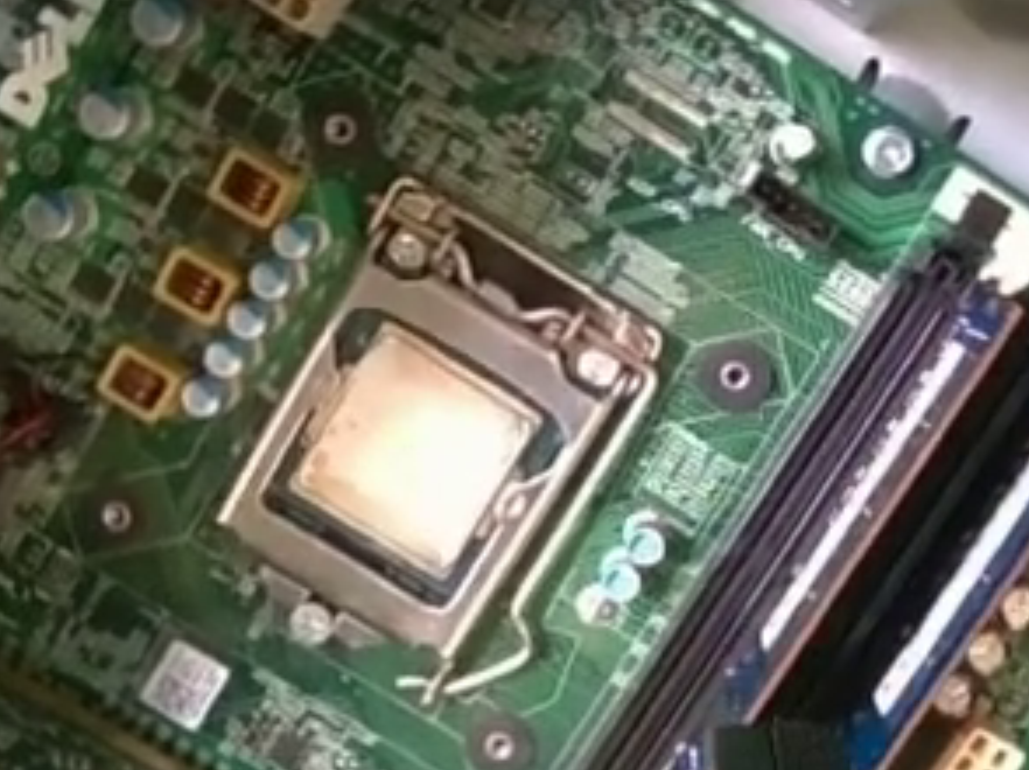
**Question:** is the processor socket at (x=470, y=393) more than 90 millimeters across
**Answer:** no

**Question:** answer left or right: which way must the green motherboard at (x=330, y=278) move to be horizontally centred in the image?
**Answer:** right

**Question:** what move in the camera's directions, left/right, up/down and forward/back, gets the green motherboard at (x=330, y=278) to where the processor socket at (x=470, y=393) is? [mm] A rough figure will do.
**Answer:** 23 millimeters to the right, 19 millimeters down, 1 millimeter back

